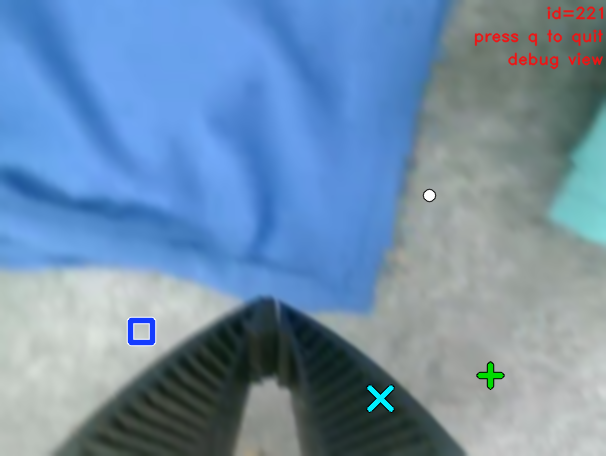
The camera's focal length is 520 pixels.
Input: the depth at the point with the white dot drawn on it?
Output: 208 millimeters
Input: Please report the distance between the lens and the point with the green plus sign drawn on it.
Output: 233 millimeters
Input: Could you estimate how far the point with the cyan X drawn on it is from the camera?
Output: 96 millimeters
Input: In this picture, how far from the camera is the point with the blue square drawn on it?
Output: 229 millimeters
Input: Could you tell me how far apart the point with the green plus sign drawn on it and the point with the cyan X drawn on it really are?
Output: 158 millimeters
